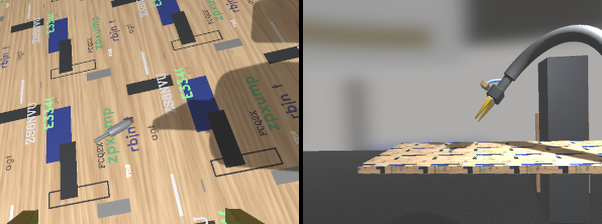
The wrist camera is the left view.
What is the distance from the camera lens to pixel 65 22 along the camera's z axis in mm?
417

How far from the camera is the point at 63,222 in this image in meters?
0.277

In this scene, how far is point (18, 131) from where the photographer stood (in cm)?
33.2

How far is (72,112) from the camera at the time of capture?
1.104 ft

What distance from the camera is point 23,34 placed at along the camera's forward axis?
0.415 meters

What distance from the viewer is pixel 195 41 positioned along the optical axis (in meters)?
0.368

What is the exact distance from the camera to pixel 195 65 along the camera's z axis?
1.148 ft

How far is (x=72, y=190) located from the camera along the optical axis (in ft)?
0.956

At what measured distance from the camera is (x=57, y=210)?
0.930ft
